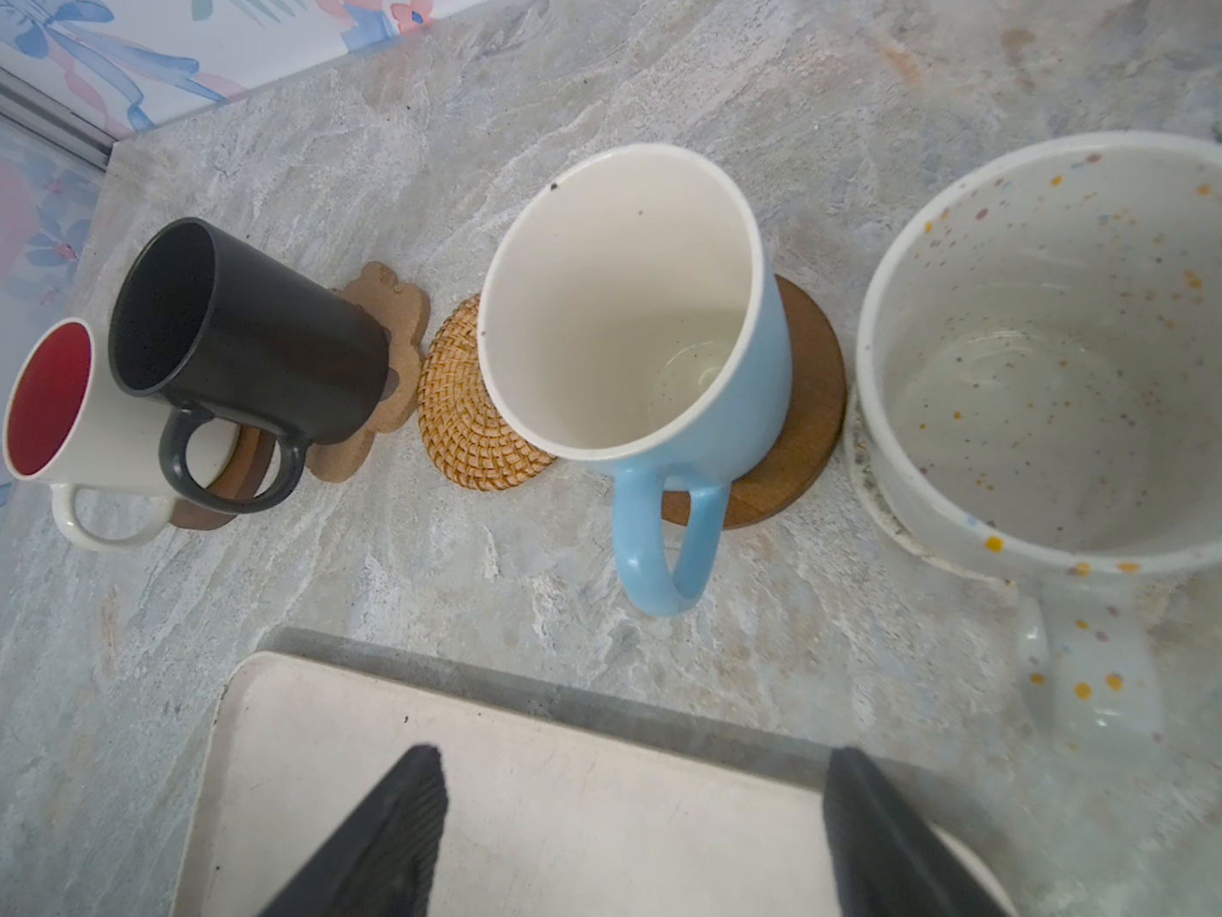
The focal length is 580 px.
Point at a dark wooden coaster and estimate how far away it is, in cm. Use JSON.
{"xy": [800, 452], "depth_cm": 22.7}
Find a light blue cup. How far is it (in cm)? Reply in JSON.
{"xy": [633, 319], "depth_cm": 21.8}
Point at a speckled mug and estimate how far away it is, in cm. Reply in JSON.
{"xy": [1129, 336], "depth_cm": 17.4}
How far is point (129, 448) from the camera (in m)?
0.316
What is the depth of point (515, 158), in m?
0.341
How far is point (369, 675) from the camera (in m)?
0.284
